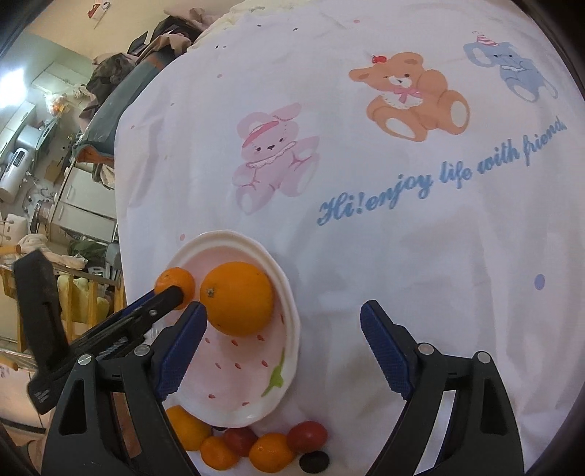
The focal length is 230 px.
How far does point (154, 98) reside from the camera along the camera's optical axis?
0.400m

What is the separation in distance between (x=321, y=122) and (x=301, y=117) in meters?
0.032

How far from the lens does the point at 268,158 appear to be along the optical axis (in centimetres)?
23.6

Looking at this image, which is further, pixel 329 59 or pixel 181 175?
pixel 181 175

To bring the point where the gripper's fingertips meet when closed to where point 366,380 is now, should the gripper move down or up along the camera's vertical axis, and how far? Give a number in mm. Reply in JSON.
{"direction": "down", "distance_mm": 58}

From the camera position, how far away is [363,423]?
11.7cm

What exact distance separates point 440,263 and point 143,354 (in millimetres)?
169

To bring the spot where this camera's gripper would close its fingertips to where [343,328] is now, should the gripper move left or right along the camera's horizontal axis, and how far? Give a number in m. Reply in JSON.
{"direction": "right", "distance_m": 0.042}

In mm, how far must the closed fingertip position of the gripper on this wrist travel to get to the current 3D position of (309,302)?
45

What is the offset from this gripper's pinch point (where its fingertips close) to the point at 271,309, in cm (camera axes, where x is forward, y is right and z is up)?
(5.1, -1.1, -1.8)

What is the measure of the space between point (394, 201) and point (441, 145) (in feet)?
0.220

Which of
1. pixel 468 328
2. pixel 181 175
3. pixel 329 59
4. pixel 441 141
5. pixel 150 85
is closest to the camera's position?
pixel 468 328

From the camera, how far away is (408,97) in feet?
0.516

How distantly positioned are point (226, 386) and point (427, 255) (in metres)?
0.218

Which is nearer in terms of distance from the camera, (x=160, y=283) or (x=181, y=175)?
(x=160, y=283)

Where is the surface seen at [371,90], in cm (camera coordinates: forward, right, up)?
(17.9, 9.0, 15.7)

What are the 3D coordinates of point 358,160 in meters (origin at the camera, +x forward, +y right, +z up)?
(0.173, 0.062, 0.069)

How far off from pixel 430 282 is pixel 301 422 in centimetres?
14.2

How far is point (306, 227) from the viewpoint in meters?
0.186

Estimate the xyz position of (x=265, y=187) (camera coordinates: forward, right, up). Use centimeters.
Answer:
(22.6, -1.8, 5.7)

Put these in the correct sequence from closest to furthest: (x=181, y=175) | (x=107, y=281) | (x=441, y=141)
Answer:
(x=441, y=141), (x=181, y=175), (x=107, y=281)

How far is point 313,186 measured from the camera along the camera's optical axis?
0.191 m

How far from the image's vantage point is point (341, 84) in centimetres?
20.2

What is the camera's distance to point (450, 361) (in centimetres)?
6.1

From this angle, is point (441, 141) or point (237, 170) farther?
point (237, 170)

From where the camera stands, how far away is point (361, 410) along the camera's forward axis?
4.80 inches

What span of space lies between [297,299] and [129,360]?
5.27 inches
